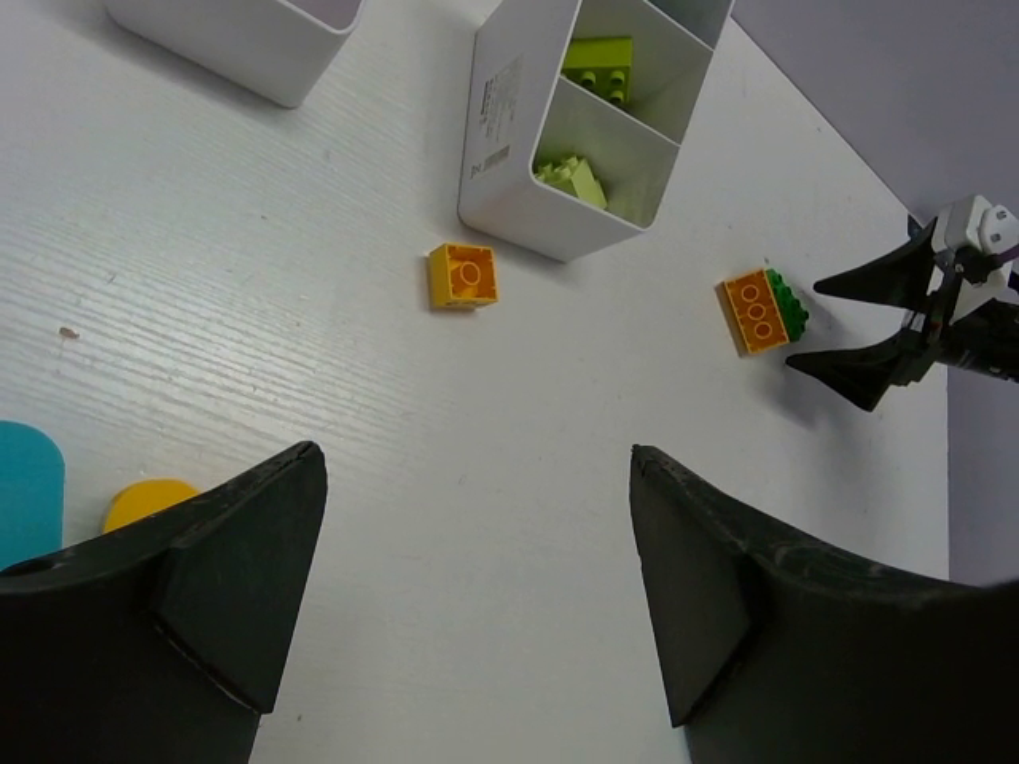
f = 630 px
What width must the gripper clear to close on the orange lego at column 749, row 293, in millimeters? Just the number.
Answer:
35
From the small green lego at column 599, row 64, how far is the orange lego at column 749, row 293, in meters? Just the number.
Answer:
0.244
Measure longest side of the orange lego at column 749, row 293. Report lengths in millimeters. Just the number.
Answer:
63
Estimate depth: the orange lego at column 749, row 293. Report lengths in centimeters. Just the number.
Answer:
50.8
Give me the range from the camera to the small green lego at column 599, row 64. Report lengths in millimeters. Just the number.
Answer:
343
